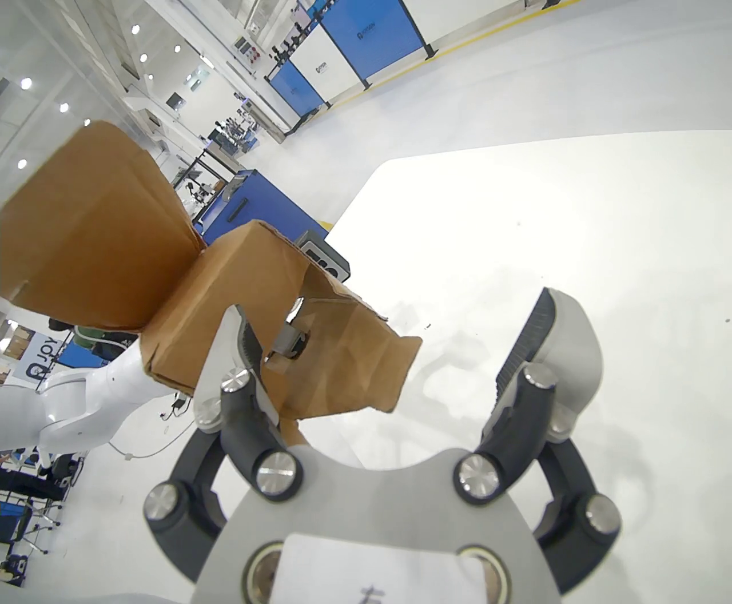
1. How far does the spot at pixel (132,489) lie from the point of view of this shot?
233.8 centimetres
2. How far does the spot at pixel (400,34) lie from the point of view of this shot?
321.7 centimetres
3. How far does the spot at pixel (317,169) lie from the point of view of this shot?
339.9 centimetres
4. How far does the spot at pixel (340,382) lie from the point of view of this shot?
16.9 centimetres
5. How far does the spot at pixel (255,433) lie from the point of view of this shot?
6.9 centimetres
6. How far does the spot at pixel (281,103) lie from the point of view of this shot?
503.8 centimetres
